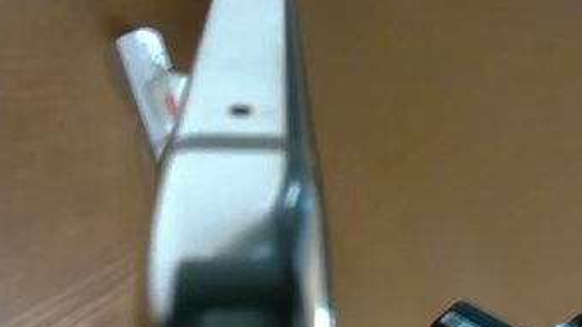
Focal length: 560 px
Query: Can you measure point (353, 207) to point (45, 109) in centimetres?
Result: About 53.8 centimeters.
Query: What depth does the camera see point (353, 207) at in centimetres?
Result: About 87.8 centimeters.
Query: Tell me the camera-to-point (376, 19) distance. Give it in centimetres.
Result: About 87.1 centimeters.
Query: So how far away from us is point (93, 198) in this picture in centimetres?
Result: About 46.6 centimeters.
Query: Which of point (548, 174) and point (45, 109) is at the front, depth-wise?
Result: Point (45, 109).
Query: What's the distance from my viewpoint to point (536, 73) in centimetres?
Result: About 80.4 centimeters.
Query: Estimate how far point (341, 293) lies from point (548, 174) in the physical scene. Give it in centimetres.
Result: About 34.8 centimeters.
